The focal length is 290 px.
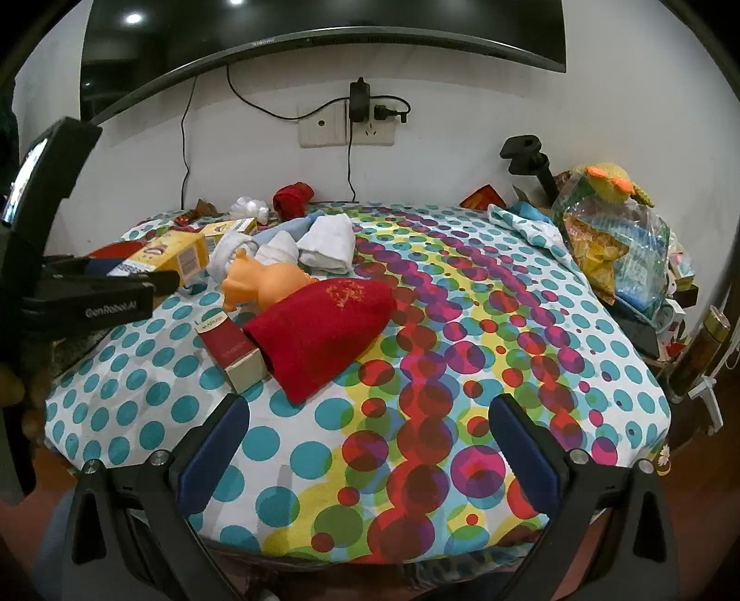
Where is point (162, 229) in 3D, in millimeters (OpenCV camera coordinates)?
(-400, -164, 427)

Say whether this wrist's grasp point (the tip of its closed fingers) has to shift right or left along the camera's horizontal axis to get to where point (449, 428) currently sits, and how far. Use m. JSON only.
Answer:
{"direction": "right", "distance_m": 0.048}

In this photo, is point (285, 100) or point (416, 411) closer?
point (416, 411)

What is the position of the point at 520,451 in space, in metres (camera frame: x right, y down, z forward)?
(0.050, 0.046, 0.077)

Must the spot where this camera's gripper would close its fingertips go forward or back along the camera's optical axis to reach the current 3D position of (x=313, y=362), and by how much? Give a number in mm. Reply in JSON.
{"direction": "forward", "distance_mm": 47}

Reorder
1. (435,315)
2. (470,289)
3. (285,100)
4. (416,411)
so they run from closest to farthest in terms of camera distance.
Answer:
(416,411) < (435,315) < (470,289) < (285,100)

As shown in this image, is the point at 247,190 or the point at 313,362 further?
the point at 247,190

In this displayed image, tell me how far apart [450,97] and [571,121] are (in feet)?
0.865

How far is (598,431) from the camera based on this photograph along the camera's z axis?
0.141 m

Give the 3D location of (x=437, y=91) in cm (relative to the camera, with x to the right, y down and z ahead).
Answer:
(11.8, -38.4, 37.2)

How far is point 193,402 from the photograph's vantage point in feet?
0.558

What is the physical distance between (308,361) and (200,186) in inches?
21.04

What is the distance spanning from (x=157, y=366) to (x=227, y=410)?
0.169 meters

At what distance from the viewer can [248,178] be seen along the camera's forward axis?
480 mm

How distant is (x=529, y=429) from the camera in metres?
0.078

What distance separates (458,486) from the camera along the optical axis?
0.425 feet

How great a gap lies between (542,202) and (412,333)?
0.478 m

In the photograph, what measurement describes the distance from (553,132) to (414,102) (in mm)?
282

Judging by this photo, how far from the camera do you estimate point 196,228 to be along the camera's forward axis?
17.85 inches

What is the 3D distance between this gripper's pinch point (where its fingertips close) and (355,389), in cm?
5.9

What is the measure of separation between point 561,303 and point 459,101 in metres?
0.383

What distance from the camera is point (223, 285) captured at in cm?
20.5

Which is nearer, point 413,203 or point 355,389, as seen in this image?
point 355,389

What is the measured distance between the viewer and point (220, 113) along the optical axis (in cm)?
38.9

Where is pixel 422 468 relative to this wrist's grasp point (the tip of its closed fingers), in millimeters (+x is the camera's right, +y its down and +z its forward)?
(29, 50, 11)

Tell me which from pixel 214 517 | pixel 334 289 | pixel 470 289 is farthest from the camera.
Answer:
pixel 470 289

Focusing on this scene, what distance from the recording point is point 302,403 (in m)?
0.177
